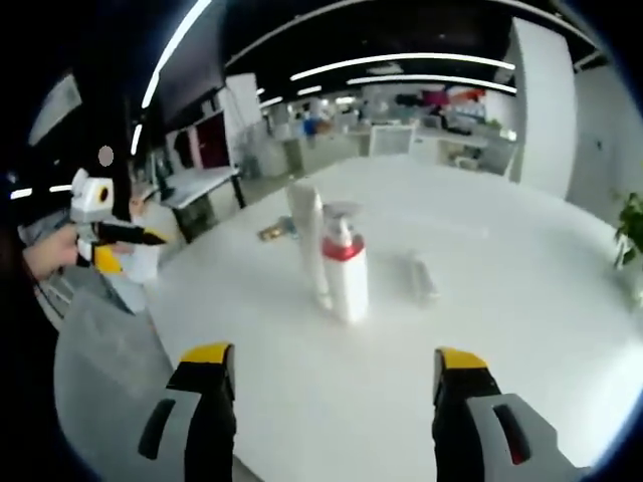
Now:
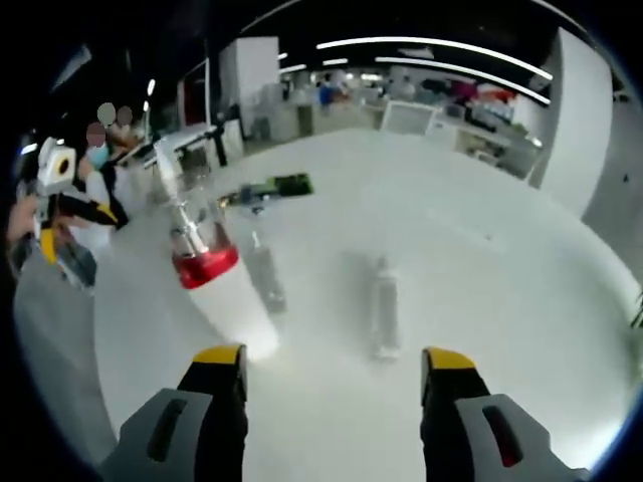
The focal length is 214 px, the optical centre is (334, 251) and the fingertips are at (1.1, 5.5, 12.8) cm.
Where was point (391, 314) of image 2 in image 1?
[427, 278]
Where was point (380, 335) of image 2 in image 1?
[423, 291]
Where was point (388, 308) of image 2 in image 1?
[424, 275]
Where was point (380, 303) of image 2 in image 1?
[417, 275]
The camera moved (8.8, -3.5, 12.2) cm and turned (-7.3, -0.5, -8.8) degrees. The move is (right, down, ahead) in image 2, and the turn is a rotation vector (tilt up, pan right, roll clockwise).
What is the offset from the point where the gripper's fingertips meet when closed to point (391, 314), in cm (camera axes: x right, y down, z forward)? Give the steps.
Same point in image 1: (427, 278)
Lens distortion: small
With the camera's turn undone = (427, 278) rotated by (7.3, 0.5, 8.8) degrees = (425, 265)
Parallax in y = 265 − 314 = -49 px
Pixels from centre = 265 − 251 = 14 px
Depth = (focal length × move down − pixels from centre × move ahead) / parallax = (214 × (-3.5) − 14 × 12.2) / (-49) = (-749 − 170.8) / (-49) = -919.8 / (-49) = 18.8 cm
Right of the camera ≈ 5.4 cm
Down from the camera ≈ 5.9 cm
Offset = (right, down, depth) − fingertips = (5.4, 5.9, 18.8) − (1.1, 5.5, 12.8) = (4.3, 0.4, 6.0) cm
Is that point where the fingertips would close? no
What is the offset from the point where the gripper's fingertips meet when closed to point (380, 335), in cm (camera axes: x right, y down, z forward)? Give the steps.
Same point in image 1: (423, 291)
Lens distortion: small
With the camera's turn undone = (423, 291) rotated by (7.3, 0.5, 8.8) degrees = (418, 276)
Parallax in y = 276 − 335 = -59 px
Pixels from centre = 276 − 251 = 25 px
Depth = (focal length × move down − pixels from centre × move ahead) / parallax = (214 × (-3.5) − 25 × 12.2) / (-59) = (-749 − 305) / (-59) = -1054 / (-59) = 17.9 cm
Right of the camera ≈ 4.1 cm
Down from the camera ≈ 7.6 cm
Offset = (right, down, depth) − fingertips = (4.1, 7.6, 17.9) − (1.1, 5.5, 12.8) = (3.0, 2.1, 5.1) cm
Is that point where the fingertips would close? no
